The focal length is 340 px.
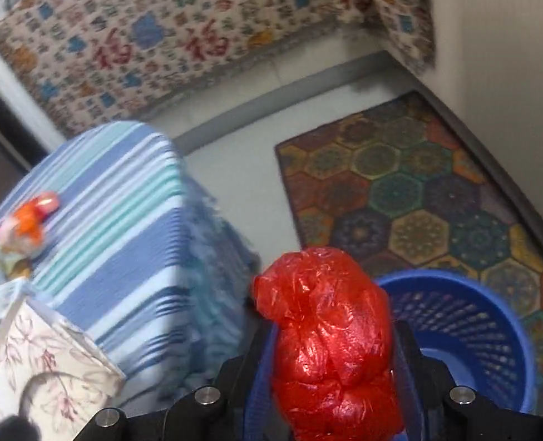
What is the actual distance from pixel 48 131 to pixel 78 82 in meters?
0.197

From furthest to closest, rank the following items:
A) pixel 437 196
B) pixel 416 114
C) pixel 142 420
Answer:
pixel 416 114 > pixel 437 196 > pixel 142 420

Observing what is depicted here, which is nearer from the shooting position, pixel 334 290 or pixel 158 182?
pixel 334 290

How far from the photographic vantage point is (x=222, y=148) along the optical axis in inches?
44.89

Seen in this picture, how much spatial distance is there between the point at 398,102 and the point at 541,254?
2.053 ft

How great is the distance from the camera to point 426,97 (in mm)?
892

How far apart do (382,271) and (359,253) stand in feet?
0.222

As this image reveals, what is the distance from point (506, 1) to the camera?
33.2cm

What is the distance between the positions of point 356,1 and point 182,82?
0.540 meters

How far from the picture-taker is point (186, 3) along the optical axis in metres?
0.771

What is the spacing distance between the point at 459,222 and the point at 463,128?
9.66 inches

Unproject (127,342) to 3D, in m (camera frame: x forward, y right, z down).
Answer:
(0.212, -0.102, 0.080)

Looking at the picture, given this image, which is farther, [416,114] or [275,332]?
[416,114]

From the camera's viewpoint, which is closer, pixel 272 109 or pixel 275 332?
pixel 275 332

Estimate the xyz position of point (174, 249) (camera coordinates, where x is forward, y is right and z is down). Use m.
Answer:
(0.248, -0.072, 0.020)

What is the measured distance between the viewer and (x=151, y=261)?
0.248 metres

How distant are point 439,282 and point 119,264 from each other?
0.335 m

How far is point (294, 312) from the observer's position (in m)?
0.111

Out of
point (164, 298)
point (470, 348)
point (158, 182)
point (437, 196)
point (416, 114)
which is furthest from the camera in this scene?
point (416, 114)

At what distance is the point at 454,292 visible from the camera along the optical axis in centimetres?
35.5

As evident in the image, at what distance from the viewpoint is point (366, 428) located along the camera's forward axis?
90 mm

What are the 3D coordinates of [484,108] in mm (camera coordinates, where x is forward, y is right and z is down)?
(546, 400, -226)

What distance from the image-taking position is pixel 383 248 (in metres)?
0.696
